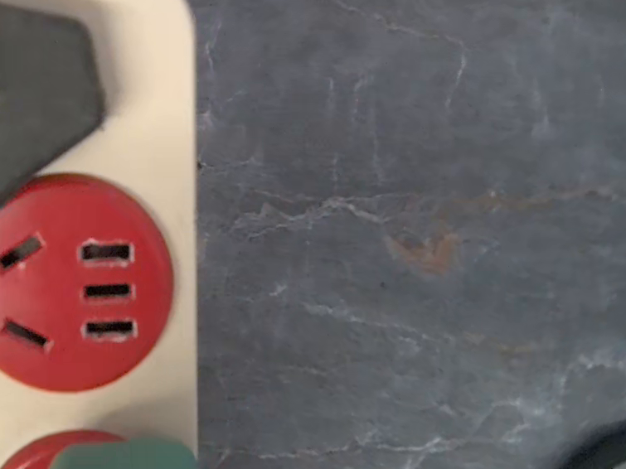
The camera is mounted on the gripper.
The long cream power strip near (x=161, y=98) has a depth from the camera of 0.088 metres.
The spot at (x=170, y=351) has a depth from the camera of 0.094 metres.
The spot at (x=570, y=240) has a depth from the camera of 0.200 metres.
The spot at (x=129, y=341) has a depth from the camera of 0.089 metres.
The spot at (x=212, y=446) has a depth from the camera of 0.184 metres.
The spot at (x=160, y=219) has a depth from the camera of 0.091 metres.
